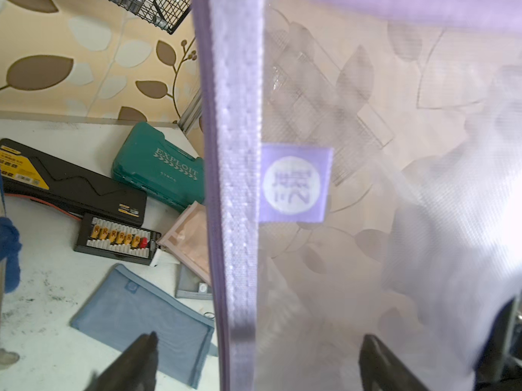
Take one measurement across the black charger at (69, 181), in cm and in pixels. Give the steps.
Physical size ≈ 8.7 cm
Opposite edges: (60, 209), (76, 165)
Apparent size = sqrt((76 - 60)^2 + (209 - 165)^2) = 47 px
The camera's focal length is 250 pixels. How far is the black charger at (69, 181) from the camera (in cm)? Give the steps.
Distance = focal length * physical size / apparent size = 250 * 8.7 / 47 = 46.3 cm
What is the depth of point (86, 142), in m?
0.556
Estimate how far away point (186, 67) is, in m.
0.709
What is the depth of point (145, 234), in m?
0.505
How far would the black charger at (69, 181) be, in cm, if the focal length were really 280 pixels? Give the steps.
Distance = focal length * physical size / apparent size = 280 * 8.7 / 47 = 51.8 cm
